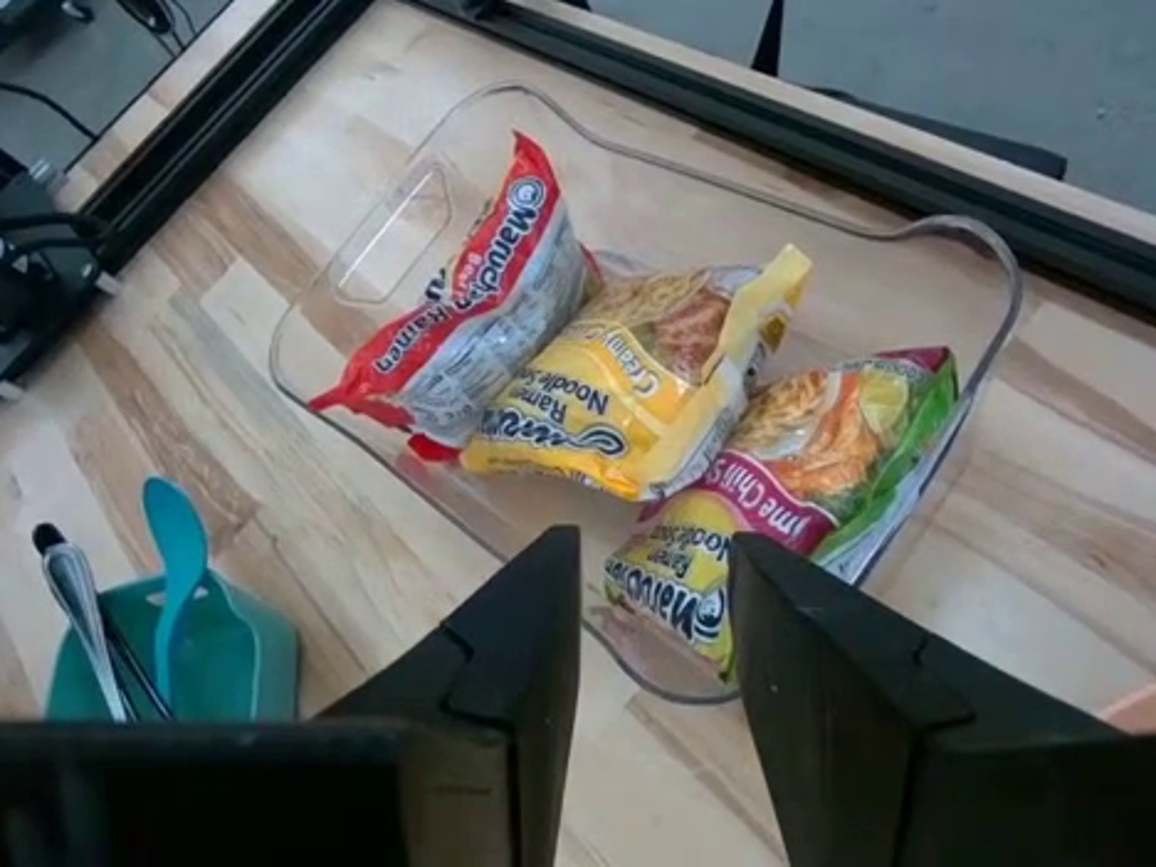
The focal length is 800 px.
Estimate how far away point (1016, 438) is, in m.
0.311
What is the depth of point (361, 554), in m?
0.409
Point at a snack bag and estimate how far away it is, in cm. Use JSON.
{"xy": [613, 418], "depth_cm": 28.9}
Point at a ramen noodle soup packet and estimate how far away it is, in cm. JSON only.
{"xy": [838, 426], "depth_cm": 24.4}
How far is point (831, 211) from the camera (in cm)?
38.8
